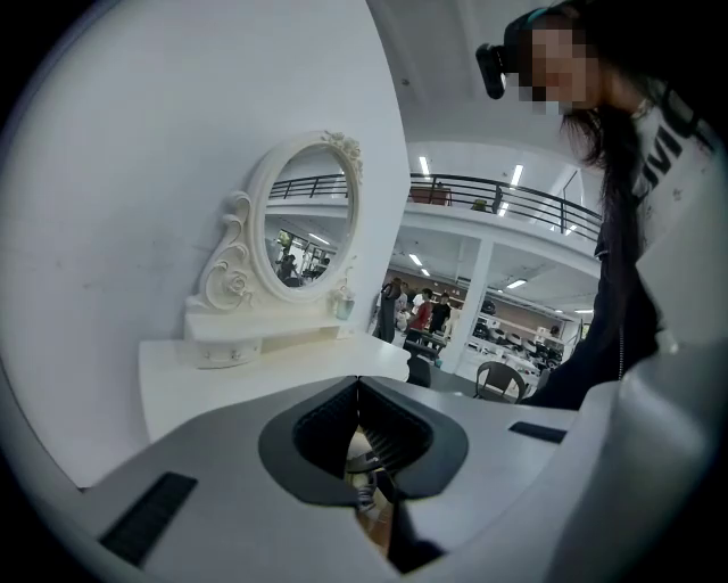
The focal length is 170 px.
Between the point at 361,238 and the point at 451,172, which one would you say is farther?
the point at 451,172

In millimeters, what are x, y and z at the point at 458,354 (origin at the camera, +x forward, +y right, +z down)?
(2473, 1580, 1027)

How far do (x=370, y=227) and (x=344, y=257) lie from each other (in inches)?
10.50

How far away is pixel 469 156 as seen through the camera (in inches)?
129.21

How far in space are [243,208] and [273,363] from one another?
421 mm

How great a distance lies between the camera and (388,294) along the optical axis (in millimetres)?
1372

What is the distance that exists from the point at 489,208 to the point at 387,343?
3427mm

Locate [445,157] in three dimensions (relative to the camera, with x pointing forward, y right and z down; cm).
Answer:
(363.8, 224.3, -357.5)

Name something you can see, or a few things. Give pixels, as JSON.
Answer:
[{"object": "oval mirror", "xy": [314, 222]}]

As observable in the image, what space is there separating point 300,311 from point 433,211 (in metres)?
2.985

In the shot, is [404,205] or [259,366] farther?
[404,205]

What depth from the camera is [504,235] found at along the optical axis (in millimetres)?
2247

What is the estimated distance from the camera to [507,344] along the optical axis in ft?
7.746

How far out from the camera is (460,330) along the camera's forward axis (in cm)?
250.4

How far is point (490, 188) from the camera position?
2598mm

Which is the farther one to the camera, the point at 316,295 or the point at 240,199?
the point at 316,295

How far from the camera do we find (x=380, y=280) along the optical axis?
4.365ft

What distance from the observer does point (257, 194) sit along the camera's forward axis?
373 millimetres
